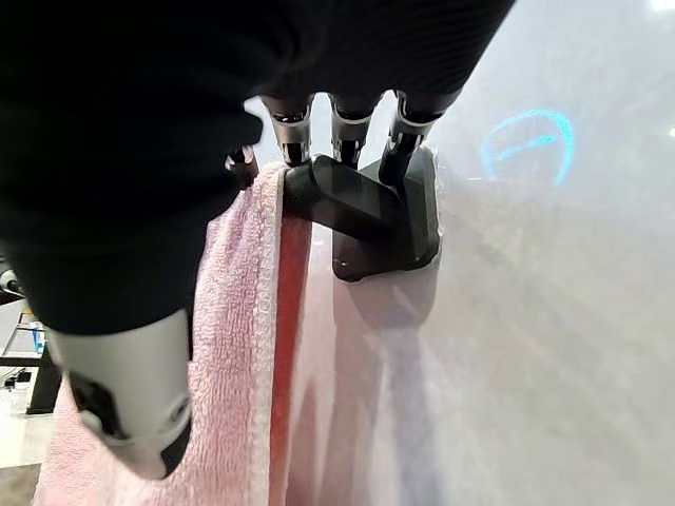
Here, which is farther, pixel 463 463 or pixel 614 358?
pixel 463 463

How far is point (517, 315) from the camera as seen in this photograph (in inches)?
4.88

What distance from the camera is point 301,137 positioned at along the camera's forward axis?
148 mm

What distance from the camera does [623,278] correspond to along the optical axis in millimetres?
105

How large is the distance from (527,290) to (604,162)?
0.05 meters

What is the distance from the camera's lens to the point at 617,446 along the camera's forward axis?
0.318 ft

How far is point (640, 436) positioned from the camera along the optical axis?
94 mm

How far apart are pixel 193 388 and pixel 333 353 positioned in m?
0.08

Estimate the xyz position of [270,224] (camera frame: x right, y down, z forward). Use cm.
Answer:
(-2.2, -1.9, 14.5)

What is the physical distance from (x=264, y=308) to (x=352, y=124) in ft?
0.28

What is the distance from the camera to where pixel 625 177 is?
0.361 ft

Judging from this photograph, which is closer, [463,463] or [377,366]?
[463,463]

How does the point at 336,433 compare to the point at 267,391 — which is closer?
the point at 267,391

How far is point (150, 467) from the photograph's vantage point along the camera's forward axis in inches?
2.98

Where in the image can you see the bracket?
(385, 211)

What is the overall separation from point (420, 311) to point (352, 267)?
0.147 feet

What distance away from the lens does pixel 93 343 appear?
0.180 ft

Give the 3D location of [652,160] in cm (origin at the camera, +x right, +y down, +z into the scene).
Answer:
(10.7, -3.5, 10.6)
